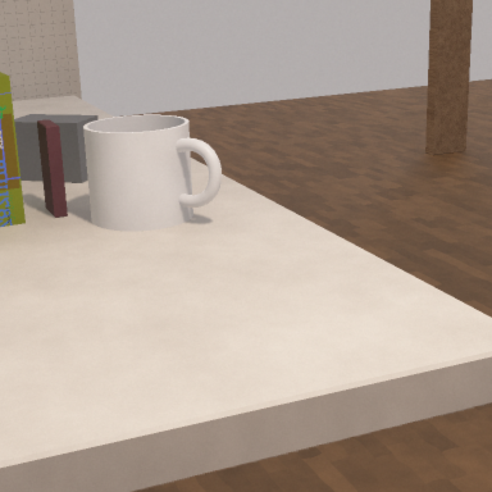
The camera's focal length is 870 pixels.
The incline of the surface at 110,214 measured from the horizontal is 90°.
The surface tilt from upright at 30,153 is 0°.
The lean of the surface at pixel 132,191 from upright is 0°.
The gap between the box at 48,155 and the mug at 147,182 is 0.022 metres.
